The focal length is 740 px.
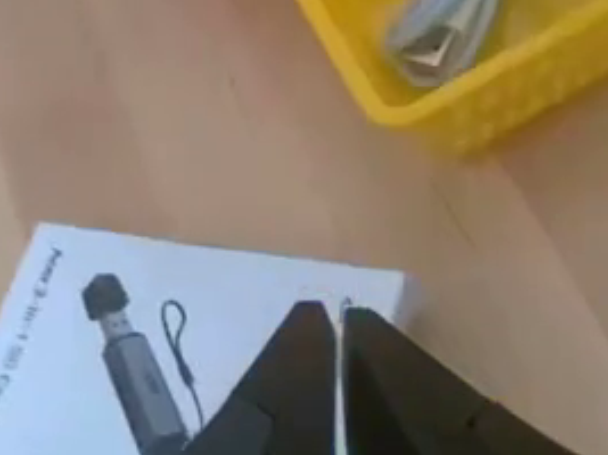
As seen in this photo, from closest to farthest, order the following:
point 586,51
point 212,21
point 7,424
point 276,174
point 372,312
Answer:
point 372,312
point 586,51
point 7,424
point 276,174
point 212,21

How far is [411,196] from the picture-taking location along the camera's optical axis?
0.685 ft

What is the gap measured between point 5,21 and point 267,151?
12.6 centimetres

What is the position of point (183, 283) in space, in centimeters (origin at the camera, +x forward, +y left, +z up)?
(19.3, 3.1, -1.4)

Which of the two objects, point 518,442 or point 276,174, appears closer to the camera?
point 518,442

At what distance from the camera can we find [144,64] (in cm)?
25.1

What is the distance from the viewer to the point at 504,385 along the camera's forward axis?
0.608 ft

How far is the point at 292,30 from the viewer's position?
0.239 metres

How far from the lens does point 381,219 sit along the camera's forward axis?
0.686 ft

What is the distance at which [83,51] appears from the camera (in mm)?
261

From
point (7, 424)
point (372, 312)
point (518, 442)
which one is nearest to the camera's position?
point (518, 442)

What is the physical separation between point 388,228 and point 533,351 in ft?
0.166

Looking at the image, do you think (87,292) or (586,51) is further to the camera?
(87,292)

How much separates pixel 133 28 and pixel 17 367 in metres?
0.124

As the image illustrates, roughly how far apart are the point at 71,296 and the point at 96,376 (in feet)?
0.088

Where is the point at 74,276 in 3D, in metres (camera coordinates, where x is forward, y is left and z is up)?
(0.207, 0.064, -0.014)

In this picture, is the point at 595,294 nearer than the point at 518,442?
No

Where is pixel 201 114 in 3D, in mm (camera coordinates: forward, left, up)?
(238, 33, 36)

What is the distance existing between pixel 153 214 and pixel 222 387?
0.245 feet

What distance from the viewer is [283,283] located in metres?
0.182

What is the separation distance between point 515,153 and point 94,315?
0.401 ft

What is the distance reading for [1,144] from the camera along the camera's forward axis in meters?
0.257

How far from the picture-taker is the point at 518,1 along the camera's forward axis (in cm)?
21.5
